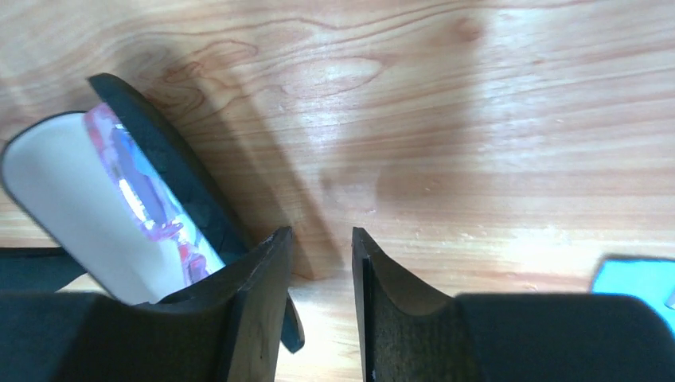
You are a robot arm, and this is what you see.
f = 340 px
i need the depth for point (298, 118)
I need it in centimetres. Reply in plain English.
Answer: In this image, the depth of point (298, 118) is roughly 15.0 centimetres.
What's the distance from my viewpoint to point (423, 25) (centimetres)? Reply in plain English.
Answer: The distance between the lens and point (423, 25) is 11.7 centimetres.
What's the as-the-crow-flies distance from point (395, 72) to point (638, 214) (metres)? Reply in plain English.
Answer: The distance separating point (395, 72) and point (638, 214) is roughly 0.107 metres.
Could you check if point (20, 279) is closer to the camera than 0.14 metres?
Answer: No.
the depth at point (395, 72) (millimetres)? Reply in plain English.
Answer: The distance from the camera to point (395, 72) is 128 millimetres.
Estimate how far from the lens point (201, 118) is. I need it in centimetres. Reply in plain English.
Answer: The camera sees point (201, 118) at a depth of 16.6 centimetres.
